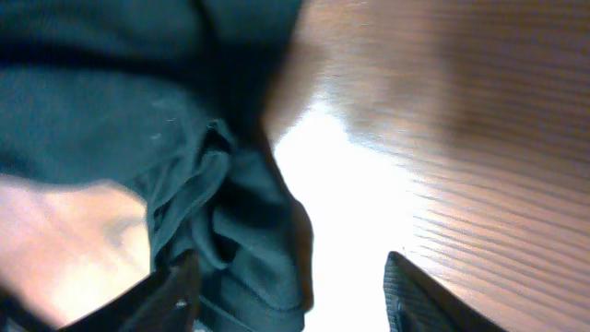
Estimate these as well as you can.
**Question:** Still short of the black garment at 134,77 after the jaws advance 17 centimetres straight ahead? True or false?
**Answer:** false

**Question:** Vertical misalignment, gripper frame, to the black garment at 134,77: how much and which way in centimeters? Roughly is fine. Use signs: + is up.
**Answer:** +5

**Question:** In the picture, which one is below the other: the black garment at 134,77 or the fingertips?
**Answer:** the fingertips

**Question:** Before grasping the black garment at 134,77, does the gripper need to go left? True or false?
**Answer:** true

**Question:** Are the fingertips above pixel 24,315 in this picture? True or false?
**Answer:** true

